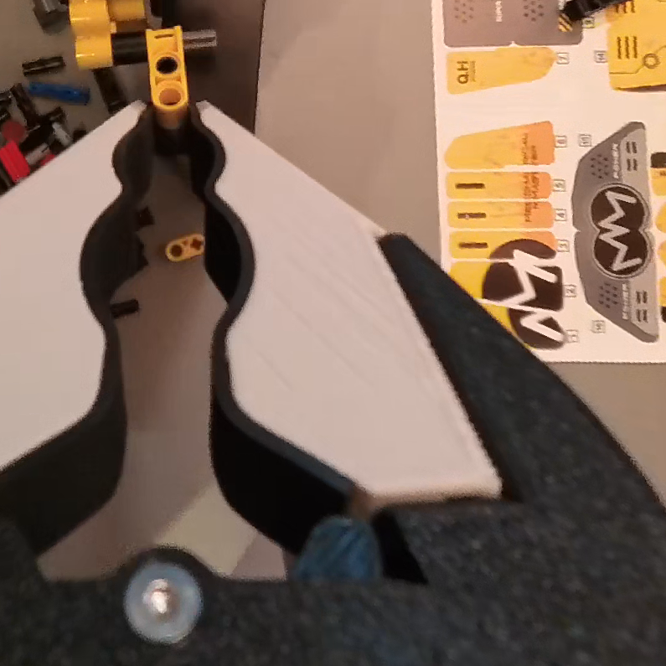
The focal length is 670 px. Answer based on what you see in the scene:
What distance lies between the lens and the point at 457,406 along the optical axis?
81mm

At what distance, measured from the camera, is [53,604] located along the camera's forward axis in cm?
5.5

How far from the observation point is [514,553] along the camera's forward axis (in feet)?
0.231

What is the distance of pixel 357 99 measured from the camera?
25.5 centimetres

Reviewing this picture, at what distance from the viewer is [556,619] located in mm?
67

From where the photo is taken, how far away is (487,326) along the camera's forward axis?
9.0cm

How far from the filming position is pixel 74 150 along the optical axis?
10.4 centimetres

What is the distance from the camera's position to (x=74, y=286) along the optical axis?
0.083 m
